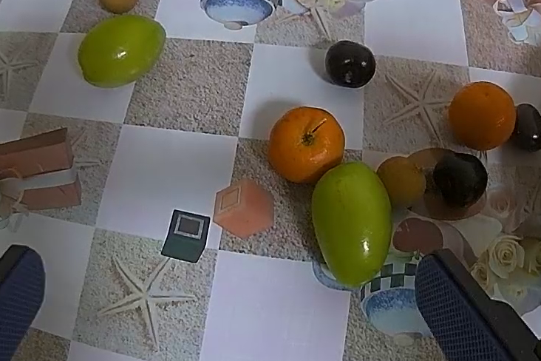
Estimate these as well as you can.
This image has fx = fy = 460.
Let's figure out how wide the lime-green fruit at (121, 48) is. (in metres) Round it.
It's about 0.05 m across.

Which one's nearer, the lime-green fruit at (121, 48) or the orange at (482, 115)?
The orange.

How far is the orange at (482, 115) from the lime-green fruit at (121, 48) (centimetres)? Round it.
Just about 19 cm.

